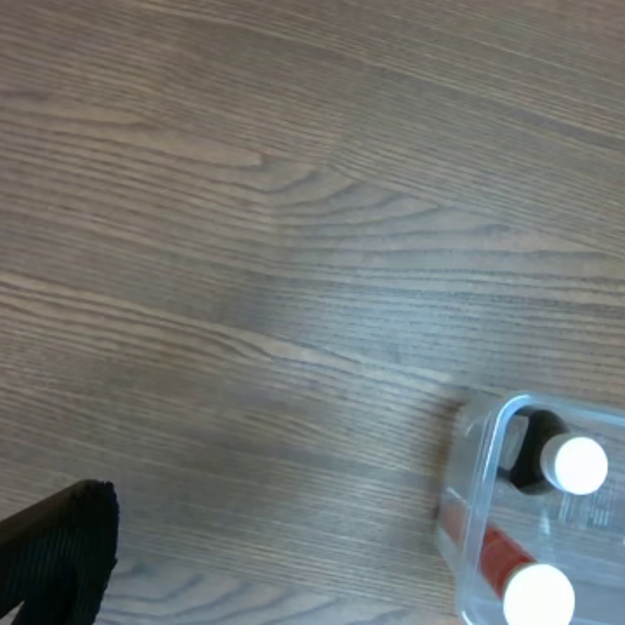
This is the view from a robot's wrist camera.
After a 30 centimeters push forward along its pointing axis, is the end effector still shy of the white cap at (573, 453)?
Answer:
no
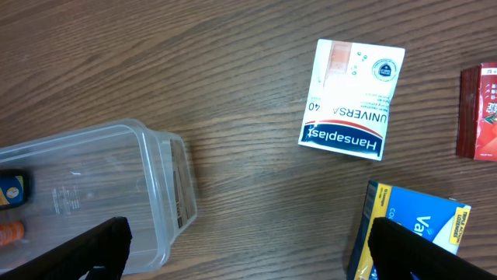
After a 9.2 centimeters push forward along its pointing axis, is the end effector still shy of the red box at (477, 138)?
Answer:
yes
